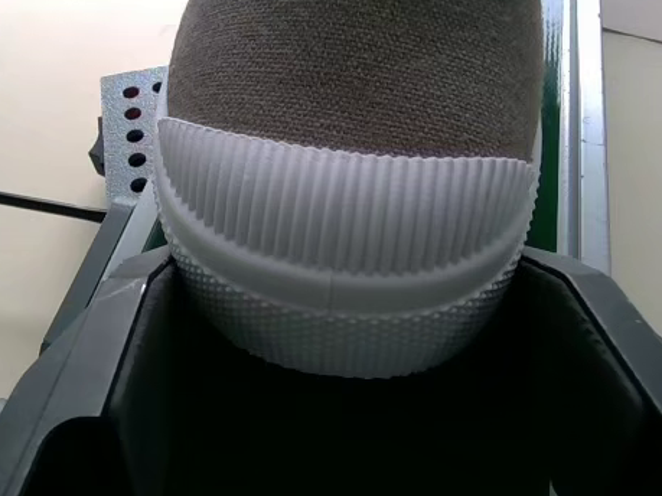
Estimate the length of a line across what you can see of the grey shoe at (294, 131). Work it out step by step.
Physical span ~ 5.5 cm
Edge pixels: (157, 131), (535, 131)
Span in pixels = 535 - 157 = 378 px
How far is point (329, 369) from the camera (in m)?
0.080
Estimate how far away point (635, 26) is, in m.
0.229
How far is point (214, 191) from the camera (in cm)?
7.5
